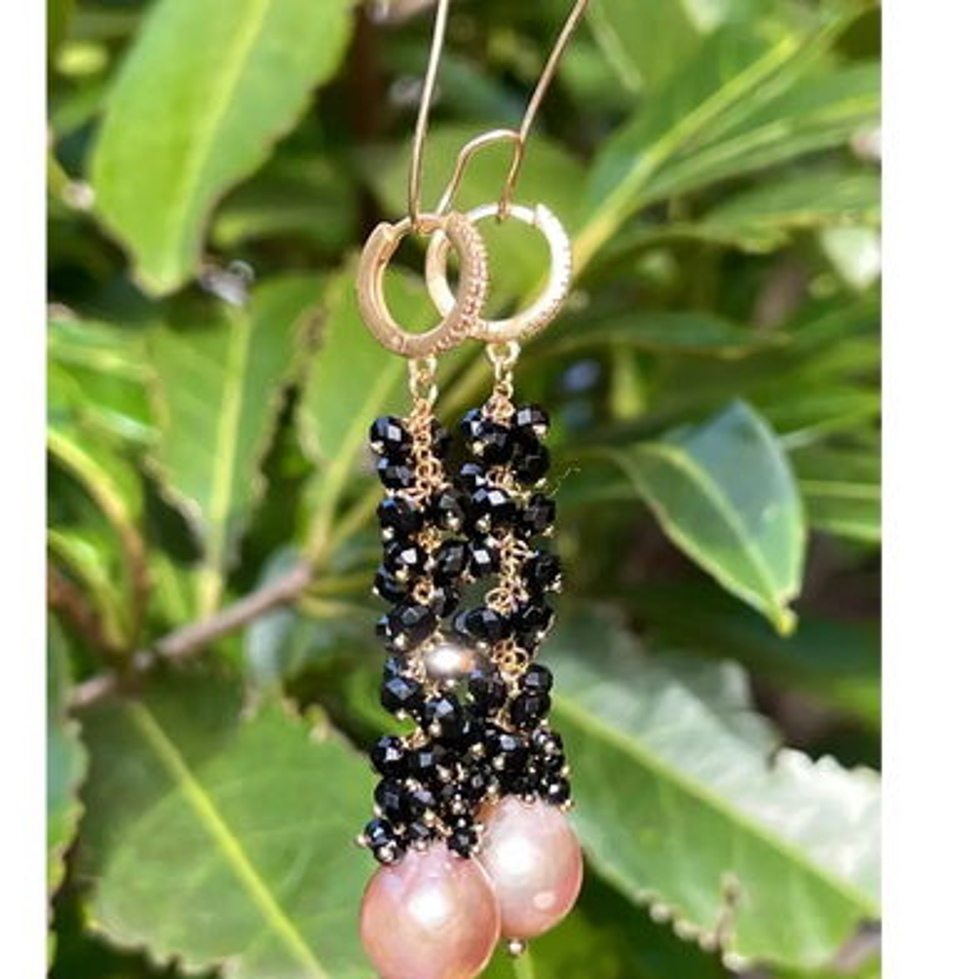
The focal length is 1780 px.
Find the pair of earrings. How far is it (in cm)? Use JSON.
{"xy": [464, 658], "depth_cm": 15.2}
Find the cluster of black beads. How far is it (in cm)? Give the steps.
Pixel: (414, 666)
Endpoints: (394, 417), (424, 845)
Size in pixels = √((424 − 394)² + (845 − 417)²) = 429 px
Physical size ≈ 3.6 cm
Depth = focal length × physical size ÷ size in pixels = 1780 × 3.6 ÷ 429 = 14.9 cm
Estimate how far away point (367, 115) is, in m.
0.24
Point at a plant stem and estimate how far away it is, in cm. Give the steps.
Pixel: (195, 636)
Endpoints: (68, 703), (310, 574)
Size in pixels = √((310 − 68)² + (703 − 574)²) = 274 px
Physical size ≈ 3.0 cm
Depth = focal length × physical size ÷ size in pixels = 1780 × 3.0 ÷ 274 = 19.5 cm
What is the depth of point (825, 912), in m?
0.18
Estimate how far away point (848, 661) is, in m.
0.23
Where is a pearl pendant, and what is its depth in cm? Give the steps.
Pixel: (531, 865)
Endpoints: (516, 798), (539, 935)
Size in pixels = √((539 − 516)² + (935 − 798)²) = 139 px
Physical size ≈ 1.2 cm
Depth = focal length × physical size ÷ size in pixels = 1780 × 1.2 ÷ 139 = 15.4 cm
